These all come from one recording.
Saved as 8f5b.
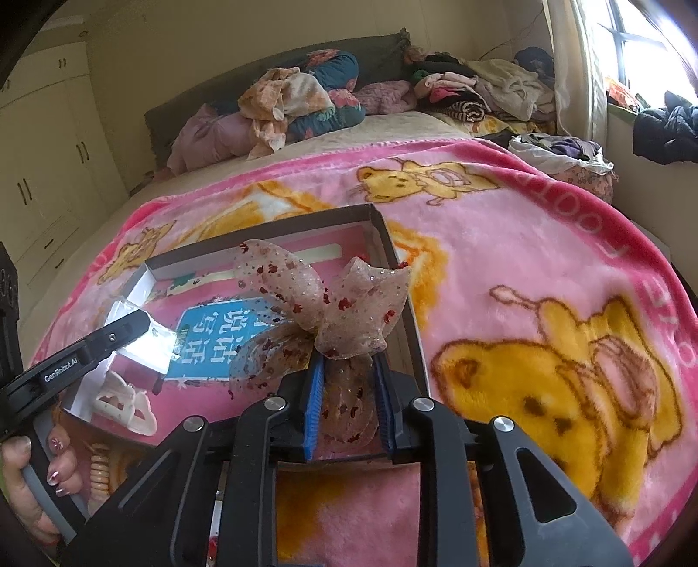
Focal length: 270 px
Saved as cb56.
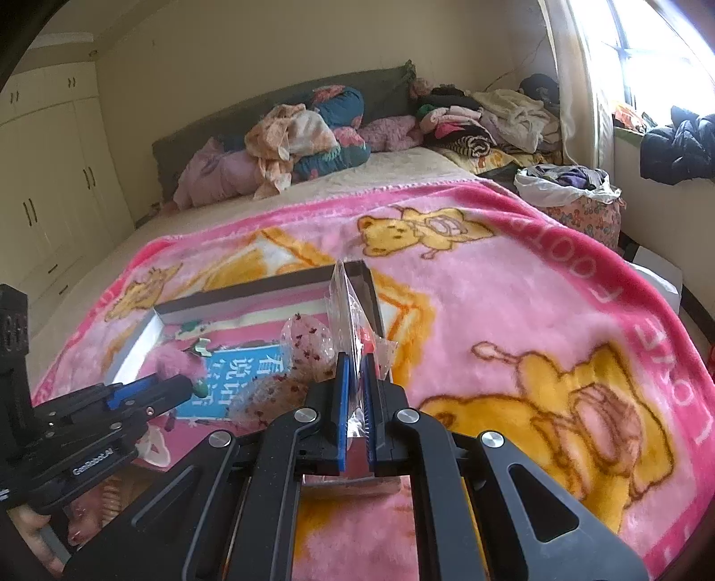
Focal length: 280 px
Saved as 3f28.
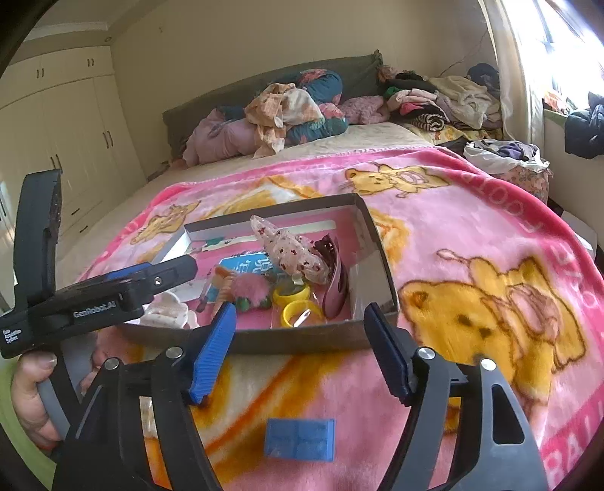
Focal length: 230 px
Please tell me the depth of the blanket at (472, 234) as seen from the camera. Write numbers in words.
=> Twenty-four centimetres.
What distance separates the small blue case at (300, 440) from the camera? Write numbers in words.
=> Eleven centimetres.
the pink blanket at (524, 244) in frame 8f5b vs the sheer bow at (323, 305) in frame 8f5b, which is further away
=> The pink blanket.
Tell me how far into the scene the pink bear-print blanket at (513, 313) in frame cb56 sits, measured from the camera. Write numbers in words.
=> Twenty-three centimetres.
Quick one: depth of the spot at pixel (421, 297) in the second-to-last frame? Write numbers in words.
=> Twenty-eight centimetres.
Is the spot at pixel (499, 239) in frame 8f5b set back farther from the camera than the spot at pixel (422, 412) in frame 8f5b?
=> Yes.
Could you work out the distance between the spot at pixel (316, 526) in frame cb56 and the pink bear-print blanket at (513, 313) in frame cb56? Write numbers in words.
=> Twenty-four centimetres.
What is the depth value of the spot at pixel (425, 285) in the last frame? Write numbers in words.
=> Twenty centimetres.
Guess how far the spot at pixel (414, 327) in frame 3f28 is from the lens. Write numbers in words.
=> Seventeen centimetres.
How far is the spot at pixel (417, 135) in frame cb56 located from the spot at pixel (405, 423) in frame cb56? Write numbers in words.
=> One hundred sixty-eight centimetres.
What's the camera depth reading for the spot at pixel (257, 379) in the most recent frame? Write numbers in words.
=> Sixteen centimetres.
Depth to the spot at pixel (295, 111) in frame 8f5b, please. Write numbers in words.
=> Ninety-one centimetres.
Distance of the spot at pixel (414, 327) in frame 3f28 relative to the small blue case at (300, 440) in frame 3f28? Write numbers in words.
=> Thirteen centimetres.
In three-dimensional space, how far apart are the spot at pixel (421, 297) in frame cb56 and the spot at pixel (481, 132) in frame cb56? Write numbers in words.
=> One hundred thirty-nine centimetres.
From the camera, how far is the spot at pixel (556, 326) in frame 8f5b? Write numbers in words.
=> Fifteen centimetres.
